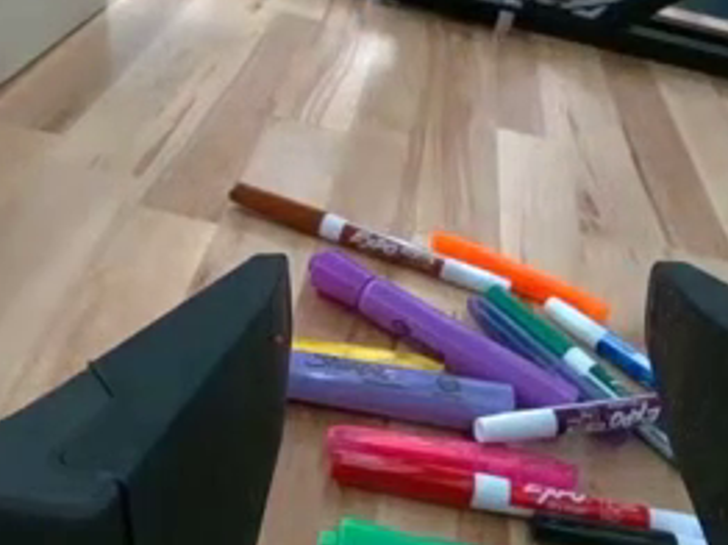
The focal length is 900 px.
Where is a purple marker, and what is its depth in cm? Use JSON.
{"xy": [390, 307], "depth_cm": 36.1}
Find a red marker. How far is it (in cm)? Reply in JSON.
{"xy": [415, 479], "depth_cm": 28.8}
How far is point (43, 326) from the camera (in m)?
0.328
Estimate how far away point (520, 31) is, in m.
0.745
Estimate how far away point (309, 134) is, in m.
0.505
